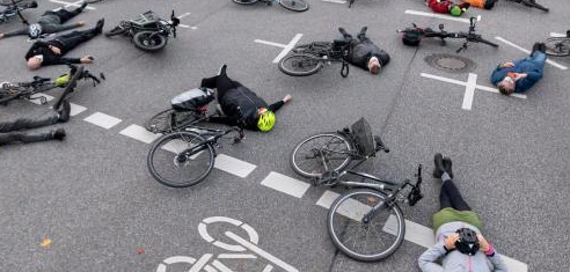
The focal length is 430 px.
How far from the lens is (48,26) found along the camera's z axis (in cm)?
1240

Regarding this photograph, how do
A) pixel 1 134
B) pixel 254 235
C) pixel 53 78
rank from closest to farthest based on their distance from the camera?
1. pixel 254 235
2. pixel 1 134
3. pixel 53 78

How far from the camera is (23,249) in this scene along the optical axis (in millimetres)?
5715

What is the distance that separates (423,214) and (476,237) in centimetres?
111

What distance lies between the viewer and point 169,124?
795cm

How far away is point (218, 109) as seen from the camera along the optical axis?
8386 millimetres

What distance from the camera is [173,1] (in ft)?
50.2

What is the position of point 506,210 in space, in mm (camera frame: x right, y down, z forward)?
(3336, 1116, 6707)

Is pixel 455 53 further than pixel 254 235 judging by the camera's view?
Yes

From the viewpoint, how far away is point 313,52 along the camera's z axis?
1058 centimetres

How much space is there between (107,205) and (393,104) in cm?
604

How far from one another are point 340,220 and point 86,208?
3808 millimetres

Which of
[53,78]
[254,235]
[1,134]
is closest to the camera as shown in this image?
[254,235]

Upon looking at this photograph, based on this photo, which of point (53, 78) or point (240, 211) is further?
point (53, 78)

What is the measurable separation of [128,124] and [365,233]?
16.7 ft

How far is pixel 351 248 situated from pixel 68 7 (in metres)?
12.7

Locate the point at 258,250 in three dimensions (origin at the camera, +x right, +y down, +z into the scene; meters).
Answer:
(-0.36, 1.55, 5.84)

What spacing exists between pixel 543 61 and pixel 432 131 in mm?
3902

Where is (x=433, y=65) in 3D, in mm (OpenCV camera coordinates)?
(3746, -1793, 11059)

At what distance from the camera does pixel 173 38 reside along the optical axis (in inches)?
483

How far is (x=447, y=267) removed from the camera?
545cm

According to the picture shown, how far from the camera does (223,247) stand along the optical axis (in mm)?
5857

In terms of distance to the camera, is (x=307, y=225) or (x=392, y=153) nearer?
(x=307, y=225)
